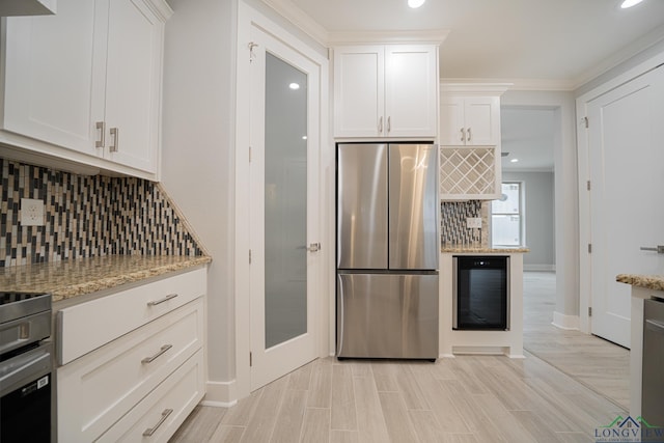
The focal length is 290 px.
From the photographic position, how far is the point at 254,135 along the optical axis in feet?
6.50

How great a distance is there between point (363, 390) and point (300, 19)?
275 centimetres

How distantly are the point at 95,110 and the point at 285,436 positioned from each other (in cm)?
185

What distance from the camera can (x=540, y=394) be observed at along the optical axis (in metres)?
1.96

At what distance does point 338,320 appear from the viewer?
2434 millimetres

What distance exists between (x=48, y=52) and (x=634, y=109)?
13.7 ft

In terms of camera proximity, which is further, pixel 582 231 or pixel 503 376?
pixel 582 231

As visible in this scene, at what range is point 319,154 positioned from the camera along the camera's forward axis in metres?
2.46

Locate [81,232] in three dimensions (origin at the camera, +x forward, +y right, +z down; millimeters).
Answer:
(1666, -1418, 65)

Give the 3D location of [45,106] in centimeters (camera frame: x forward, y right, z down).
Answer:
(112, -109, -44)

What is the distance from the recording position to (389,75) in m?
2.51

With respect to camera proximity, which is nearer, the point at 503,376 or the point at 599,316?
the point at 503,376

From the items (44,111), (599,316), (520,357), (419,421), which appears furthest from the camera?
(599,316)

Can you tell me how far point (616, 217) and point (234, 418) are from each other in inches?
145

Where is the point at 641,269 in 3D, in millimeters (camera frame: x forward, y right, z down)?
(2615, 2751, 424)

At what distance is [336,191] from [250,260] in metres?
0.98

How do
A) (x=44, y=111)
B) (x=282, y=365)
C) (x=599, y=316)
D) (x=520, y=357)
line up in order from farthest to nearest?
(x=599, y=316)
(x=520, y=357)
(x=282, y=365)
(x=44, y=111)

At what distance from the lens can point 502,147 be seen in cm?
637

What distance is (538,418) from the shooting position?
1700mm

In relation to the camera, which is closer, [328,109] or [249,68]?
[249,68]

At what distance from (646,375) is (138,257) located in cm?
239

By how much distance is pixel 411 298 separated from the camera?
2383 millimetres

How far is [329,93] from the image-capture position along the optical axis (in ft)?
8.31
